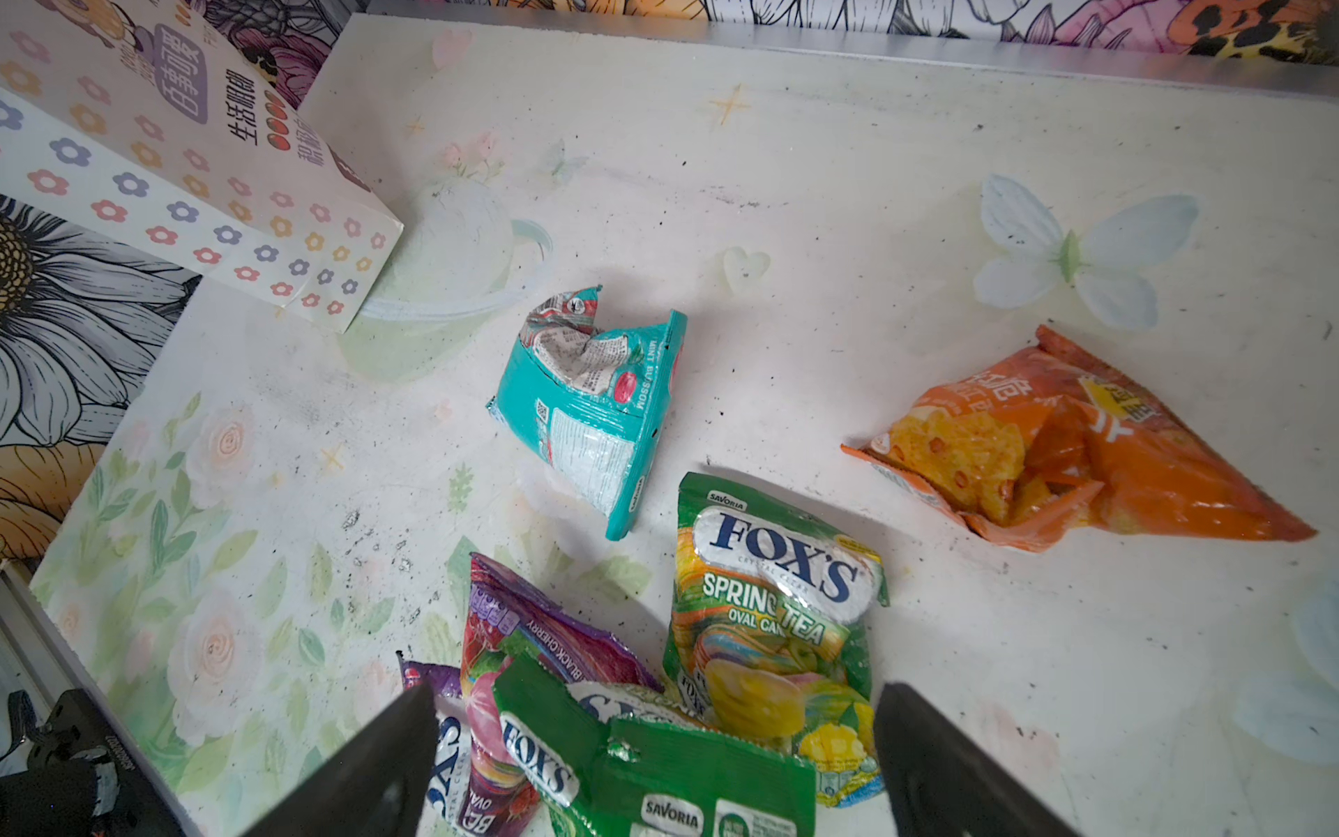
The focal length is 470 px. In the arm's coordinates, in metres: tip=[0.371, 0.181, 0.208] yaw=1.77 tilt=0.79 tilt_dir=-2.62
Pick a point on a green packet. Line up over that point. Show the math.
Green packet: pixel (630, 777)
Where the gripper would land: (744, 635)
Offset right in the image ≈ -0.037 m
Offset up in the image ≈ -0.042 m
Image right, in the arm's axes = (cos(yaw), sin(yaw)) = (cos(1.77), sin(1.77)) = (-0.198, 0.980)
Image up, in the arm's axes = (-sin(yaw), cos(yaw)) = (-0.980, -0.198)
Move = offset right * image right + offset up * image up = -0.037 * (-0.198, 0.980) + (-0.042) * (-0.980, -0.198) = (0.048, -0.028) m
New position = tip + move = (0.371, 0.181) + (0.048, -0.028) = (0.419, 0.153) m
Length of the move = sqrt(0.048^2 + (-0.028)^2) = 0.056 m
Lined up already (within 0.02 m)? 0.056 >= 0.02, so no
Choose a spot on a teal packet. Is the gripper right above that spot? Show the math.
Teal packet: pixel (583, 390)
Where the gripper would land: (744, 635)
Offset right in the image ≈ -0.083 m
Offset up in the image ≈ 0.124 m
Image right, in the arm's axes = (cos(yaw), sin(yaw)) = (cos(1.77), sin(1.77)) = (-0.198, 0.980)
Image up, in the arm's axes = (-sin(yaw), cos(yaw)) = (-0.980, -0.198)
Move = offset right * image right + offset up * image up = -0.083 * (-0.198, 0.980) + 0.124 * (-0.980, -0.198) = (-0.105, -0.106) m
New position = tip + move = (0.371, 0.181) + (-0.105, -0.106) = (0.266, 0.075) m
Length of the move = sqrt((-0.105)^2 + (-0.106)^2) = 0.149 m
Lined up (within 0.02 m)? 0.149 >= 0.02, so no
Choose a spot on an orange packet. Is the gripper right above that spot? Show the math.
Orange packet: pixel (1076, 451)
Where the gripper would land: (744, 635)
Offset right in the image ≈ 0.137 m
Offset up in the image ≈ 0.068 m
Image right, in the arm's axes = (cos(yaw), sin(yaw)) = (cos(1.77), sin(1.77)) = (-0.198, 0.980)
Image up, in the arm's axes = (-sin(yaw), cos(yaw)) = (-0.980, -0.198)
Move = offset right * image right + offset up * image up = 0.137 * (-0.198, 0.980) + 0.068 * (-0.980, -0.198) = (-0.094, 0.121) m
New position = tip + move = (0.371, 0.181) + (-0.094, 0.121) = (0.277, 0.302) m
Length of the move = sqrt((-0.094)^2 + 0.121^2) = 0.153 m
Lined up (within 0.02 m)? 0.153 >= 0.02, so no
